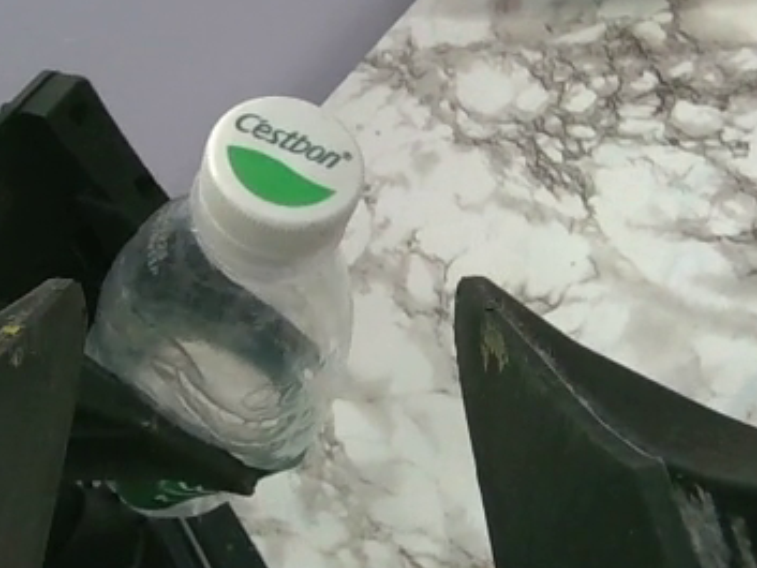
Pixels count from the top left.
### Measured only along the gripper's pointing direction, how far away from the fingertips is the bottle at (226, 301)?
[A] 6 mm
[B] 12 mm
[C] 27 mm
C

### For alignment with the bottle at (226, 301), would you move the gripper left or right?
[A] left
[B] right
A

